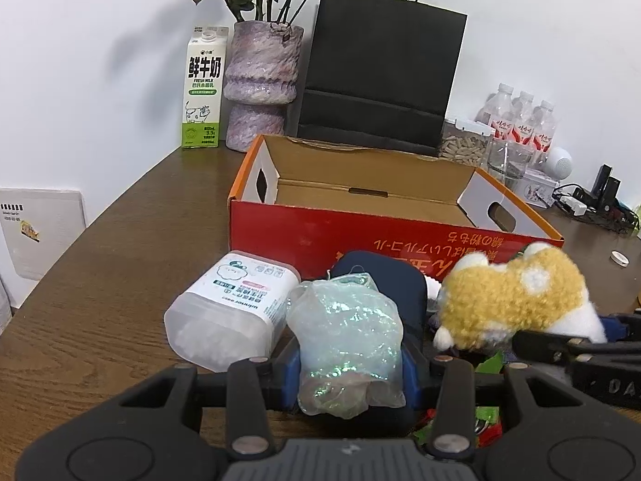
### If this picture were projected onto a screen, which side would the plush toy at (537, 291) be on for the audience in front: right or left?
Right

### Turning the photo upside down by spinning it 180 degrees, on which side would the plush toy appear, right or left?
Left

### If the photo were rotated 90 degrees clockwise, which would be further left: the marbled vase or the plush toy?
The plush toy

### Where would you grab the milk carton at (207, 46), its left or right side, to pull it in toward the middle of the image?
Right

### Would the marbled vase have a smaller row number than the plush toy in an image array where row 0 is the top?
Yes

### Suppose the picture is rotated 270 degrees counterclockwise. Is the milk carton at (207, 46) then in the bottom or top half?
Top

